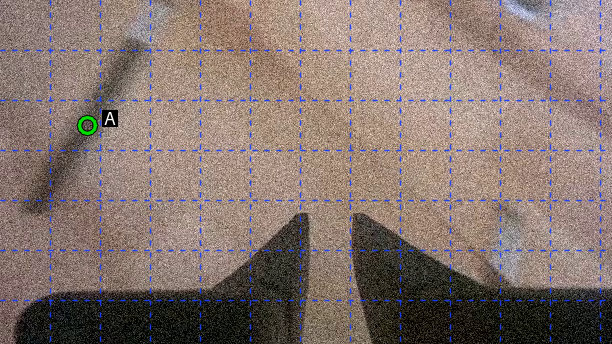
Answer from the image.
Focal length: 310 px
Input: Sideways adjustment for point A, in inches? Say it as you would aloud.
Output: Left five inches.
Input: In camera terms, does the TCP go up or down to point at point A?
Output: Up.
